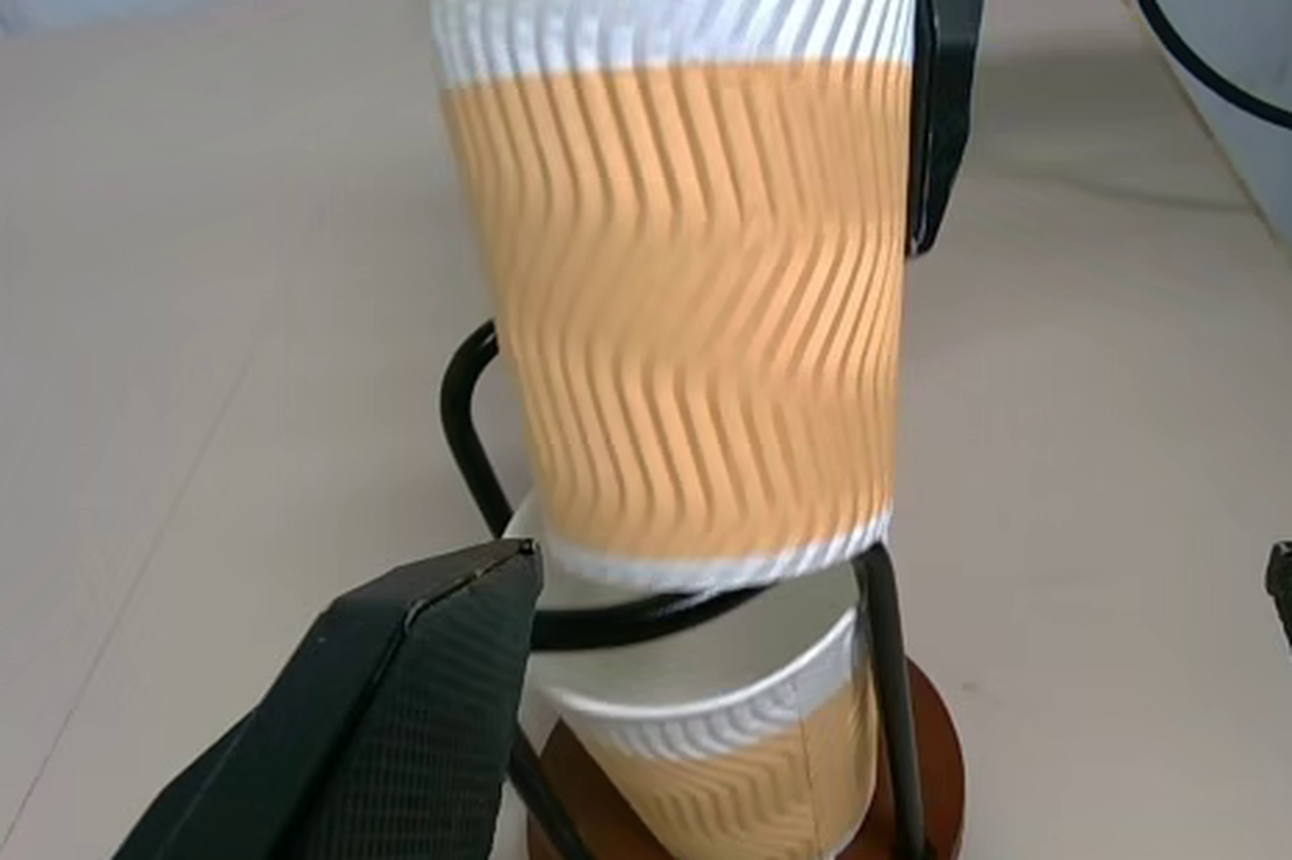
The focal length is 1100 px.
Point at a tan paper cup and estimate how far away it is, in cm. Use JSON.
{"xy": [677, 45], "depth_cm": 12.0}
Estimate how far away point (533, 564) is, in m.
0.11
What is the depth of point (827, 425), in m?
0.14
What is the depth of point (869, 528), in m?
0.16
